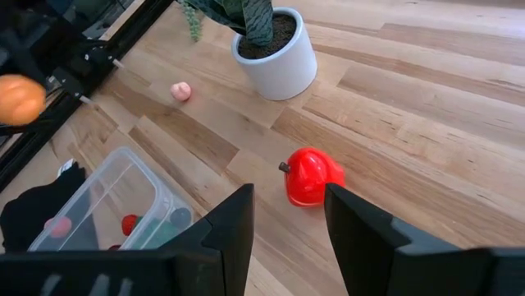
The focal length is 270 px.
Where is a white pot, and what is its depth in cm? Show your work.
Pixel: (281, 73)
Edge pixels: (249, 76), (307, 36)
Apparent size = sqrt((307 - 249)^2 + (76 - 36)^2) = 70 px
True size ≈ 8.5 cm
Distance = focal length * true size / apparent size = 270 * 8.5 / 70 = 32.8 cm
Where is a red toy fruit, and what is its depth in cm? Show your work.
Pixel: (310, 169)
Edge pixels: (288, 194), (331, 159)
Apparent size = sqrt((331 - 288)^2 + (194 - 159)^2) = 55 px
True size ≈ 5.4 cm
Distance = focal length * true size / apparent size = 270 * 5.4 / 55 = 26.5 cm
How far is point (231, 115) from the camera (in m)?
0.394
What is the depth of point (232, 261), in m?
0.068
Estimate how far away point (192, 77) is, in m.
0.477
